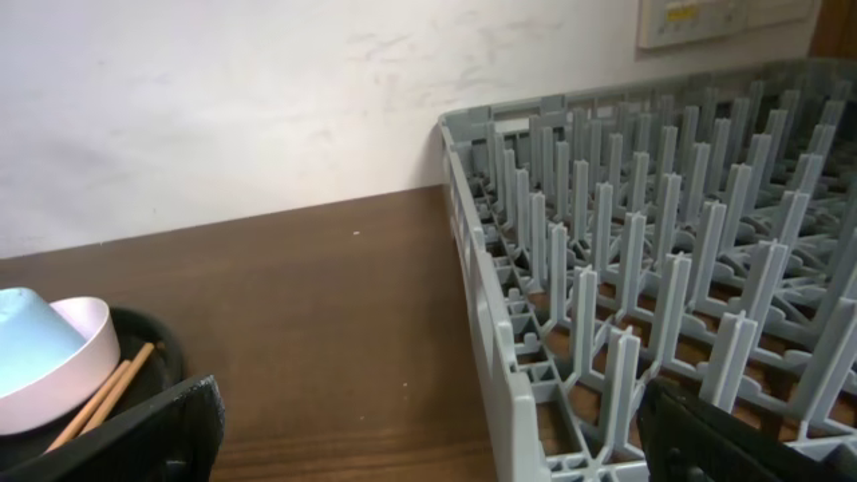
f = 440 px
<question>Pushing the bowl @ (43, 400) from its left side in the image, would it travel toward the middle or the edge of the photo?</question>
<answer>the middle</answer>
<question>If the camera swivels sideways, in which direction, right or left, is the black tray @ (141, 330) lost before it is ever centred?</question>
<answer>right</answer>
